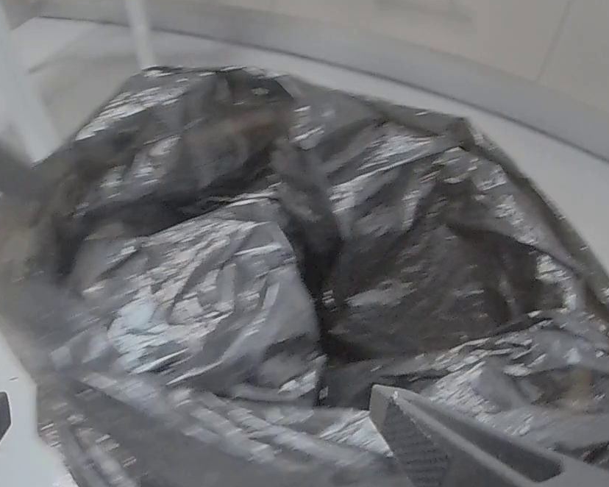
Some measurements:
<question>I want the one farther from the camera, the surface at (209, 125) or the surface at (393, 37).</question>
<answer>the surface at (393, 37)</answer>
<question>What's the camera depth reading for the surface at (246, 399)?</question>
<answer>12.0 centimetres</answer>
<question>Depth reading at the surface at (446, 309)?</question>
<answer>21.7 centimetres</answer>
<question>Give the depth of the surface at (44, 275) relative to the camera.</question>
<answer>11.9 centimetres</answer>
<question>How far away from the viewer does the surface at (360, 123) sit?</question>
<answer>19.4 centimetres</answer>
<question>distance camera the surface at (44, 124)</question>
<answer>31.5 centimetres</answer>
<question>Compute the norm of the vector from the surface at (246, 399) to the surface at (360, 123).</question>
<answer>14.1 centimetres</answer>
